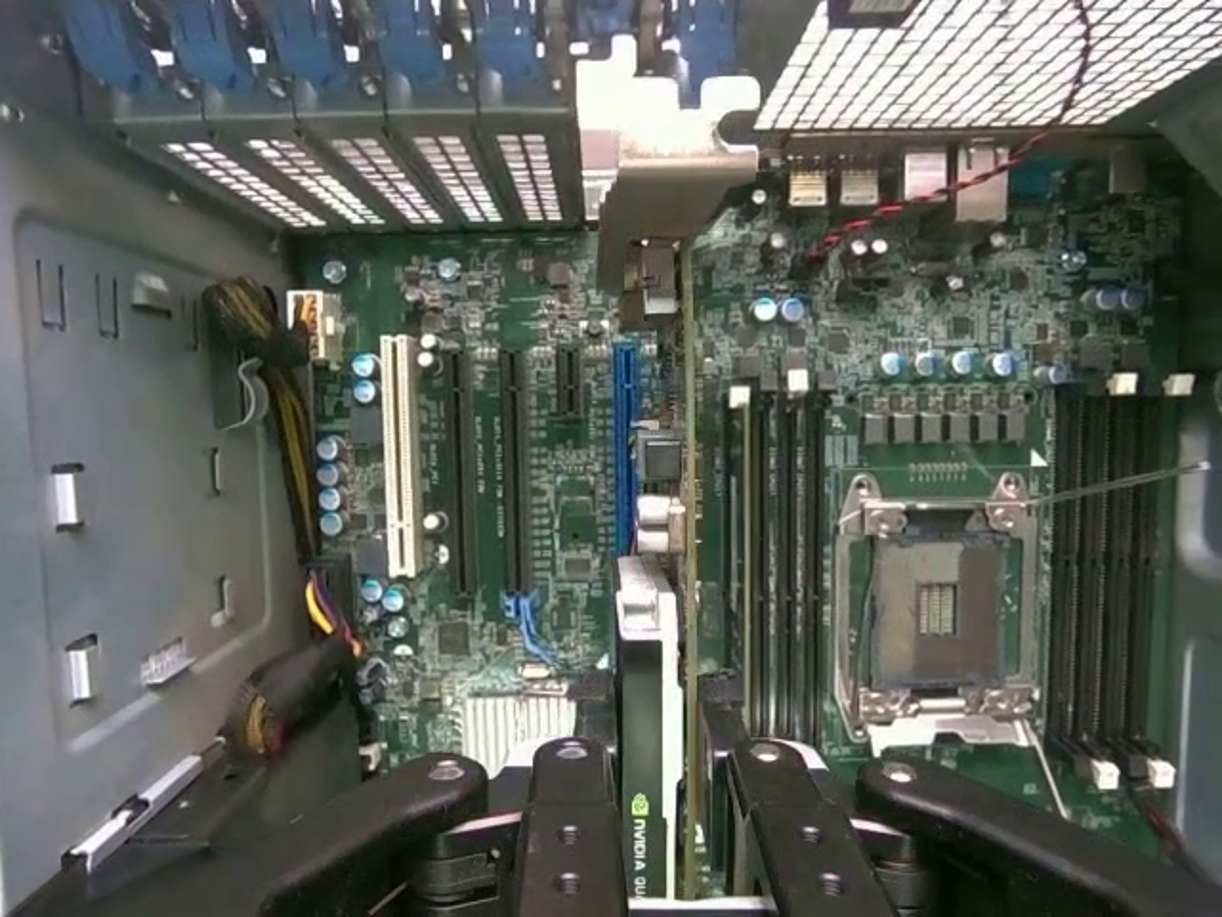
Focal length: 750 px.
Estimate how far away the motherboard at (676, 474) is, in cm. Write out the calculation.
Actual size: about 31.8 cm
Edges: (319, 450), (1168, 509)
Apparent size = sqrt((1168 - 319)^2 + (509 - 450)^2) = 851 px
Depth = focal length * actual size / apparent size = 750 * 31.8 / 851 = 28.0 cm
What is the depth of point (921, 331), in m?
0.277
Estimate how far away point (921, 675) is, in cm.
28.3
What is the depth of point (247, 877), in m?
0.076
